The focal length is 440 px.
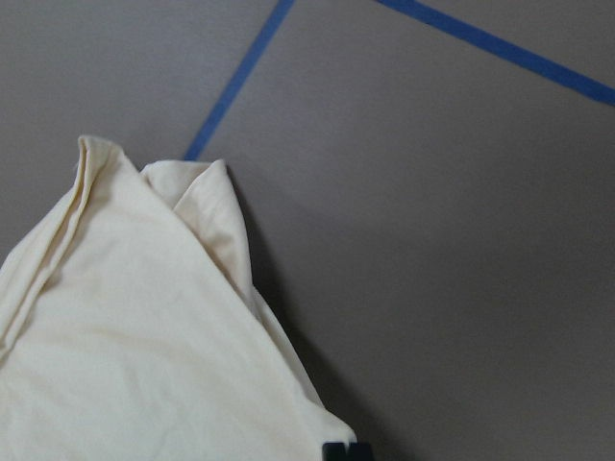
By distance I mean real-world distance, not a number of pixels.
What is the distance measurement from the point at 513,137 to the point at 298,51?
139mm

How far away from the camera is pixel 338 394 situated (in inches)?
9.99

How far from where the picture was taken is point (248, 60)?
28.8 cm

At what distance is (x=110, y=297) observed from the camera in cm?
27.4

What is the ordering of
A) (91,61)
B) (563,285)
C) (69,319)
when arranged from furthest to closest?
(91,61) > (69,319) > (563,285)

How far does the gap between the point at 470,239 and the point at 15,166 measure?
315 mm

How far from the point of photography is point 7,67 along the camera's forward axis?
0.336 m

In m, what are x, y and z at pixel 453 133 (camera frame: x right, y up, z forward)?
(0.082, 0.055, 0.253)

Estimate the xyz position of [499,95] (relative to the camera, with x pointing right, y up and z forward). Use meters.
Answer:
(0.107, 0.075, 0.249)

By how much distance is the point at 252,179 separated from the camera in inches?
11.00

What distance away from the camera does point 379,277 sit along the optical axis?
255mm

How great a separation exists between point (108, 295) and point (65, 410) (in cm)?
7.5

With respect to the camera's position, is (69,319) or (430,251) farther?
(69,319)

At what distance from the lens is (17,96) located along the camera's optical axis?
0.330 m

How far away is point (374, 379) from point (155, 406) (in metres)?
0.127

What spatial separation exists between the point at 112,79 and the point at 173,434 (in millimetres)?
238

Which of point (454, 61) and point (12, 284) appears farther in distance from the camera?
point (12, 284)

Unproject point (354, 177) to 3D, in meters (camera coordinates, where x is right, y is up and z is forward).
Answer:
(0.027, 0.031, 0.264)

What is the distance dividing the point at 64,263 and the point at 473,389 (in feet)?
0.843

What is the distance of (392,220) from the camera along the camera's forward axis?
0.256 meters

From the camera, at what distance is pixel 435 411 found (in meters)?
0.241

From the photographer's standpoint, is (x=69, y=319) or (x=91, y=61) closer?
(x=69, y=319)

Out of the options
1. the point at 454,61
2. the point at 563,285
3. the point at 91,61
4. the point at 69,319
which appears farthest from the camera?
the point at 91,61
